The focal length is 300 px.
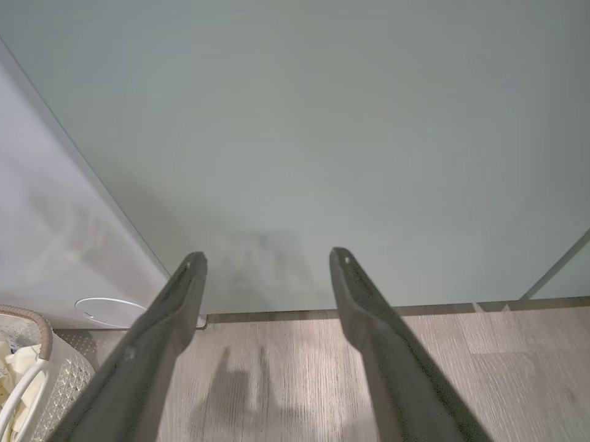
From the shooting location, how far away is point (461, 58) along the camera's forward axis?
0.163 meters

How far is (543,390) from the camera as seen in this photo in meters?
0.409

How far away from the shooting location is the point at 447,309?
49.2cm

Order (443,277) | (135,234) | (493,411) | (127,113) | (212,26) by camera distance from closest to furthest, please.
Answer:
(212,26) < (127,113) < (135,234) < (443,277) < (493,411)

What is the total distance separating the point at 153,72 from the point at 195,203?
0.105m

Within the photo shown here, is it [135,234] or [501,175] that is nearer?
[501,175]

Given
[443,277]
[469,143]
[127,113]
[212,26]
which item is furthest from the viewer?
[443,277]

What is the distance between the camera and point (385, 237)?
0.284 metres

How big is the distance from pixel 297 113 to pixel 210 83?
5.3 cm

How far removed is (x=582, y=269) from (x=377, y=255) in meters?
0.244

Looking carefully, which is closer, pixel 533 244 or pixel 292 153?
pixel 292 153

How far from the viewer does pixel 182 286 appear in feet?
0.276

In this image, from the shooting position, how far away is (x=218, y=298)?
1.205 ft

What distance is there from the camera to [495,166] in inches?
8.80

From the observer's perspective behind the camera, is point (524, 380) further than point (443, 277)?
Yes

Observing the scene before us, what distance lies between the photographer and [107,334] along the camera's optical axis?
18.73 inches

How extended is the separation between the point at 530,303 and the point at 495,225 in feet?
1.023

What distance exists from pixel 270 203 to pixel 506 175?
17.6 centimetres

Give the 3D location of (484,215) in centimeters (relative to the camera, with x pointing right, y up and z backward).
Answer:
(16.1, 0.4, -26.7)

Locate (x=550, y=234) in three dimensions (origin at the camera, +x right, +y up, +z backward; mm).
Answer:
(237, -12, -292)

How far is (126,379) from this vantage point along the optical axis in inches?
2.30

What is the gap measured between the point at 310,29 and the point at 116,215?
0.209 m

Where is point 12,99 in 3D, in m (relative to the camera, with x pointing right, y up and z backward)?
(-0.171, 0.075, -0.162)
